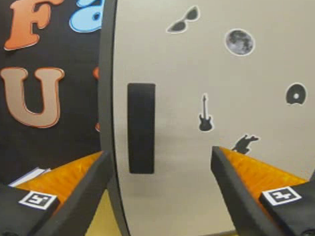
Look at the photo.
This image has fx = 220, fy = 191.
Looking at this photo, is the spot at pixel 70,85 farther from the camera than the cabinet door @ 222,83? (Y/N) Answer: Y
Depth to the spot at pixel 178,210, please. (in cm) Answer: 33.3
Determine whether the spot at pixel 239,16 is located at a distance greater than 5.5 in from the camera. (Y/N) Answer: Y
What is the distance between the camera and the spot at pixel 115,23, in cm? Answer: 26.2
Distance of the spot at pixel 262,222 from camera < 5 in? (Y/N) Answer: Y
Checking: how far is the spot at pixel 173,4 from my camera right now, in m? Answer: 0.262
